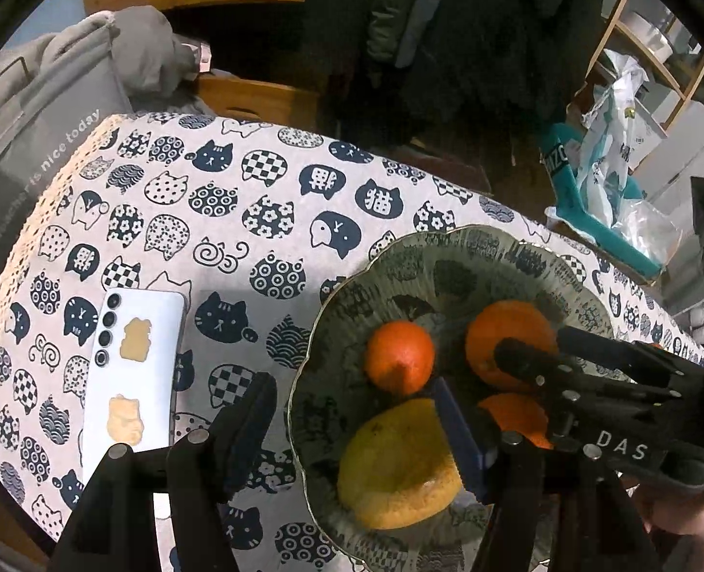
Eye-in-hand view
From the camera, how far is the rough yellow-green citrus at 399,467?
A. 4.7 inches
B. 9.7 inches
A
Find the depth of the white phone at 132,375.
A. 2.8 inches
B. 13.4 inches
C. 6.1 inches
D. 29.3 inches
C
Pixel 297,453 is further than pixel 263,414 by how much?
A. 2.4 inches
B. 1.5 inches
B
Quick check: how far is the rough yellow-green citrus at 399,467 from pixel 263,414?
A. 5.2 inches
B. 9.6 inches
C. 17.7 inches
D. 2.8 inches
D
